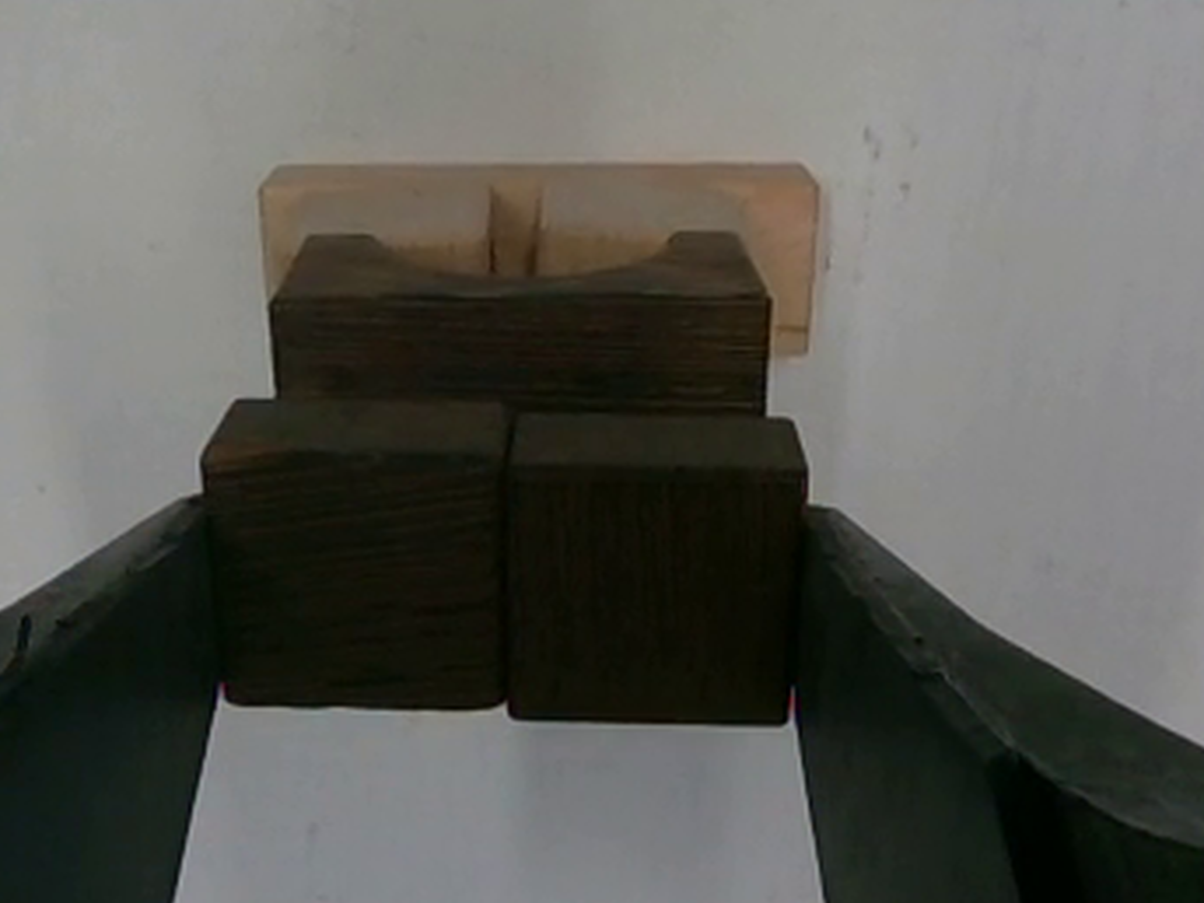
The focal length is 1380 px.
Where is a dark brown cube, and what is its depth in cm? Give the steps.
Position in the image: (649, 523)
Opposite edges: (656, 418), (656, 719)
Size in pixels = 719 - 418 = 301 px
True size ≈ 3.1 cm
Distance from the camera = focal length × true size / size in pixels = 1380 × 3.1 / 301 = 14.2 cm
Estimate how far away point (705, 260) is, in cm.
17.4
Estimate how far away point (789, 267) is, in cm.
22.3
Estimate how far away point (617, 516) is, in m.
0.136
